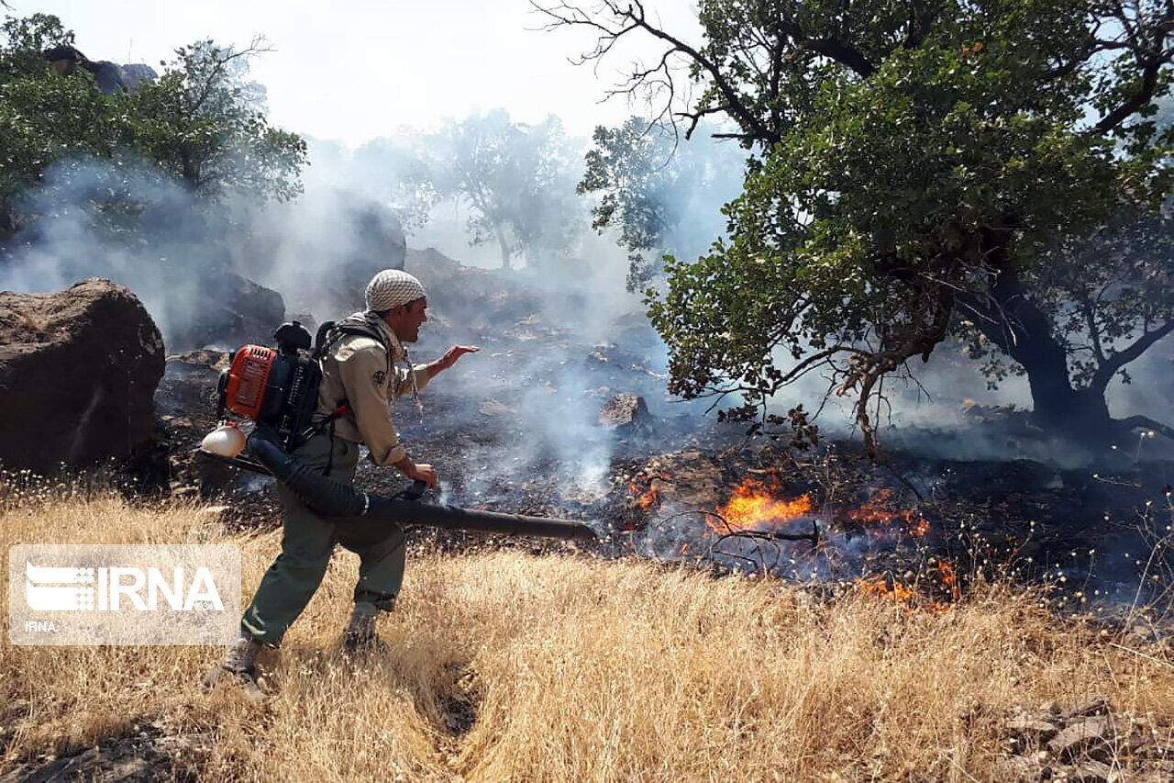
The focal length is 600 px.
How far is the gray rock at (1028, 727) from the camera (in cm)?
251.4
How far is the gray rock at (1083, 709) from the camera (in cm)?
260.0
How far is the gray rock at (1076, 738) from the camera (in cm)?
237.9
